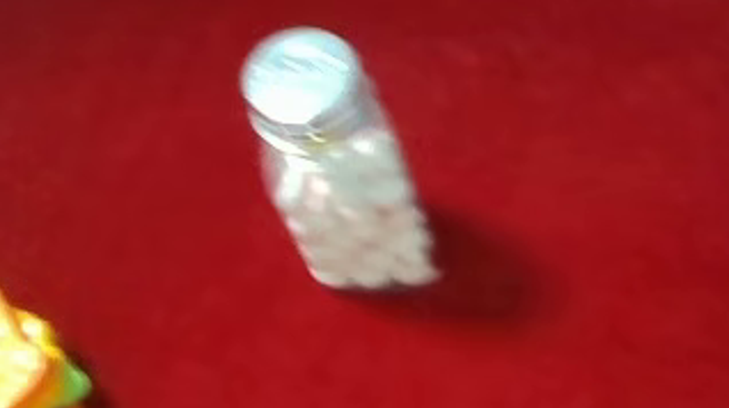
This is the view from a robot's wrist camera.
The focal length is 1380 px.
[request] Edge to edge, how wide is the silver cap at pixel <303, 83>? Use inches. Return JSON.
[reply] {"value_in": 1.2}
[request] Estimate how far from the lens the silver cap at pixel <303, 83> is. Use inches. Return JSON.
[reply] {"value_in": 14.2}
